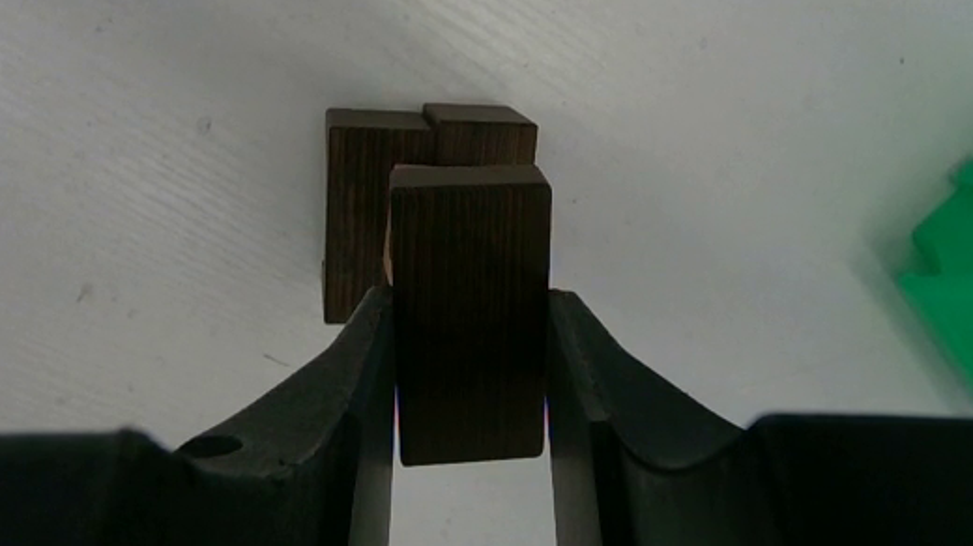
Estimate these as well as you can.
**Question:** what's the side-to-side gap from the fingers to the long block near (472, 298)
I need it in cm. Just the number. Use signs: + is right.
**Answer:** -0.1

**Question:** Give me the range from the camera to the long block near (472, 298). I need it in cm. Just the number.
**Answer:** 13.0

